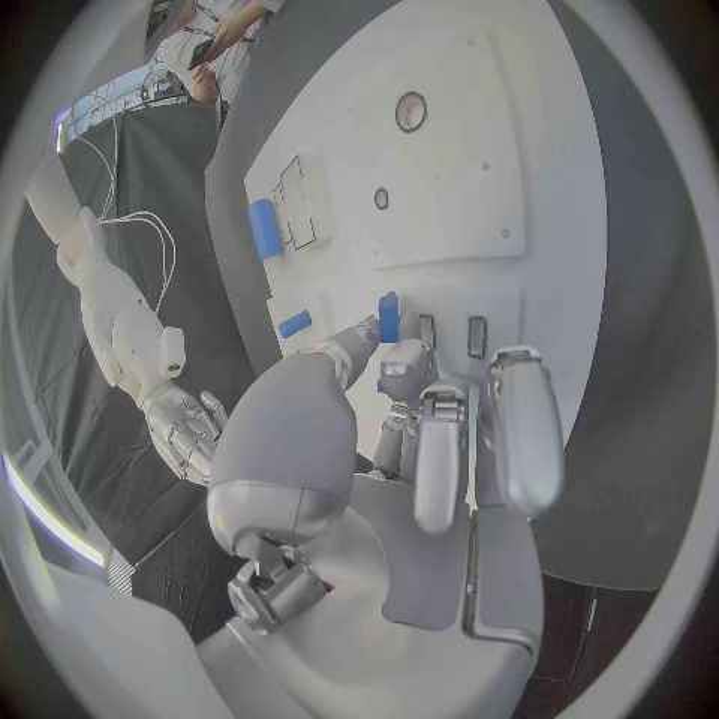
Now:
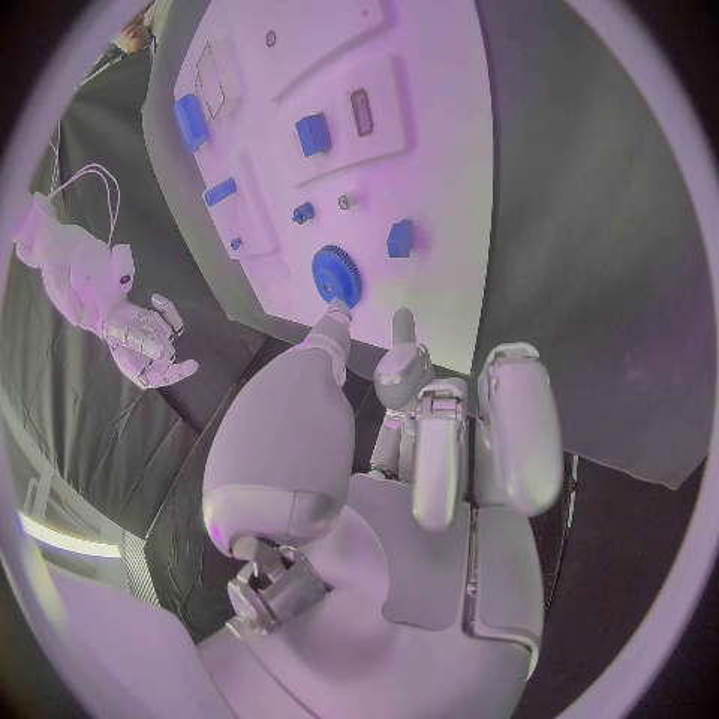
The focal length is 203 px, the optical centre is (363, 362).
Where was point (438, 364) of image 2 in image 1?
hidden
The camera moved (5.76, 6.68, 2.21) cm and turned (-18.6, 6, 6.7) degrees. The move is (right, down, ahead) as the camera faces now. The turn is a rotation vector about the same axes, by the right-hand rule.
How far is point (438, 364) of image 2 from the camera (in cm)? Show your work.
Match in image 1: hidden, so can't triangulate
Depth by eye ≈ 21.4 cm
